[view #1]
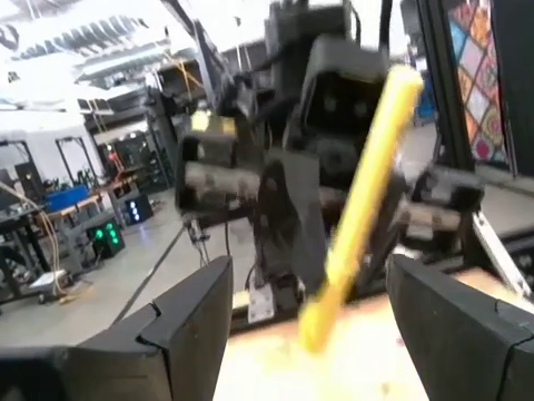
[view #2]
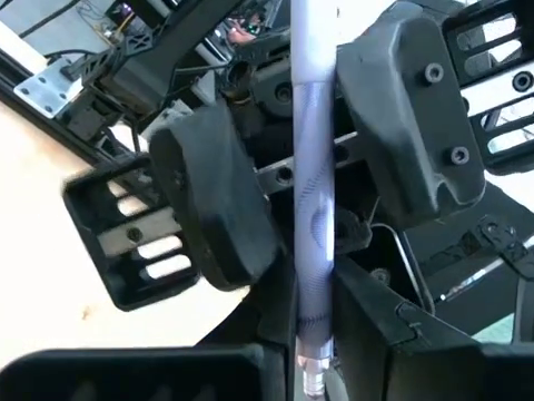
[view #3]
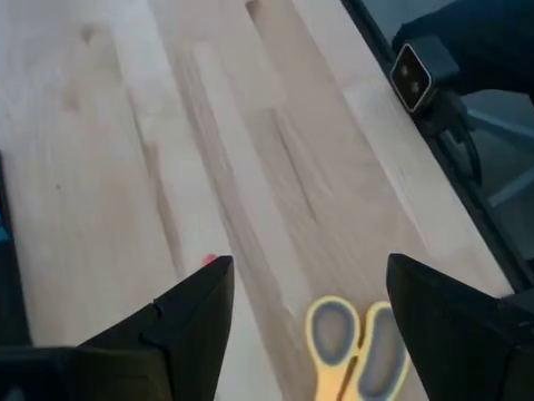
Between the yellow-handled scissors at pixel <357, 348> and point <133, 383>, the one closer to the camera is point <133, 383>.
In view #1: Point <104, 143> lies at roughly 5.4 metres from the camera.
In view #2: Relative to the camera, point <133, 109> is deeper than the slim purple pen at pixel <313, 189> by 0.4 metres.
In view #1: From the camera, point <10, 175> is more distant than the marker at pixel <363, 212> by 4.3 metres.
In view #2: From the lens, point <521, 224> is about 2.4 metres away.
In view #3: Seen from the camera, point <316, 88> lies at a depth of 0.3 metres.
